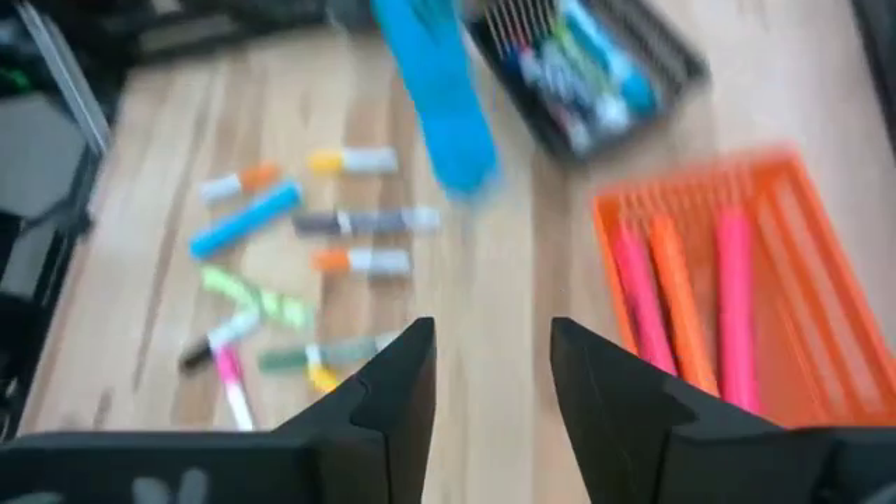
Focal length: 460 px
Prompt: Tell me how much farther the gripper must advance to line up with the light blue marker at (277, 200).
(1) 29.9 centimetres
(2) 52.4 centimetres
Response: 1

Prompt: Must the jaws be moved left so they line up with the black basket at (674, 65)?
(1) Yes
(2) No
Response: 2

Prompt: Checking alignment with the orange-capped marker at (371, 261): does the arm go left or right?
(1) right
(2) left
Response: 2

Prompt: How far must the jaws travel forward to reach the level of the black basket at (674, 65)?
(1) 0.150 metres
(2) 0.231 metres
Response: 2

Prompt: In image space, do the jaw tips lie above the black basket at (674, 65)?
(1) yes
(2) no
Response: 2

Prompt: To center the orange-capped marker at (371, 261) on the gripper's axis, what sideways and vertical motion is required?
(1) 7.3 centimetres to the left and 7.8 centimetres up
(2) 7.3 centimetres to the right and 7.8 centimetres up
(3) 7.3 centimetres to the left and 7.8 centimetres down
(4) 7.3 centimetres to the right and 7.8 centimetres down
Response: 3

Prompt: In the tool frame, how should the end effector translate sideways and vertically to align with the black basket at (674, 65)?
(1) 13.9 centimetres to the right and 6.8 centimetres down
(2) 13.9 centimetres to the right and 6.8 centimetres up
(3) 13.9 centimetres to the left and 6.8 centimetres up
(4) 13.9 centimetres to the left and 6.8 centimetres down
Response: 2

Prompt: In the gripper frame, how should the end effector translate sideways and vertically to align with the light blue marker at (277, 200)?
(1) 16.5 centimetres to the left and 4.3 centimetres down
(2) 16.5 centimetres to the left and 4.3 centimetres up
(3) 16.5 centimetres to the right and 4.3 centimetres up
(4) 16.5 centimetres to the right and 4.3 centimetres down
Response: 1

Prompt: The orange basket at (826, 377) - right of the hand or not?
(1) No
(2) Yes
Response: 2

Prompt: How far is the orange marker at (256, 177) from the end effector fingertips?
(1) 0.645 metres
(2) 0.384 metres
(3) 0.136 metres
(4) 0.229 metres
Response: 2

